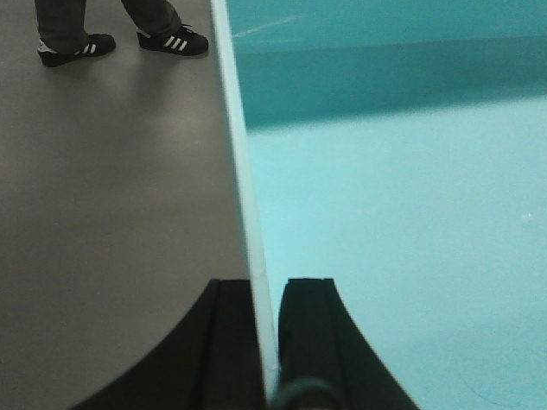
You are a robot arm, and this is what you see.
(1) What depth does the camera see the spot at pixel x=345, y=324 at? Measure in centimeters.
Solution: 9.7 cm from the camera.
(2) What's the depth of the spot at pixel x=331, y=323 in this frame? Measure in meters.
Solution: The camera is 0.096 m from the spot at pixel x=331, y=323.
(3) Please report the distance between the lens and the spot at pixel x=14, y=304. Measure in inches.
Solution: 50.4 in, roughly.
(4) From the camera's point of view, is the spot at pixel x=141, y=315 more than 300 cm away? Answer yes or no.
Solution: No.
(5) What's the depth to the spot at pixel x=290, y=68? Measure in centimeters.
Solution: Depth: 23.3 cm.
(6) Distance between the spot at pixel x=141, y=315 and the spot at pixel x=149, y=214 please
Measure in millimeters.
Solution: Roughly 325 mm.
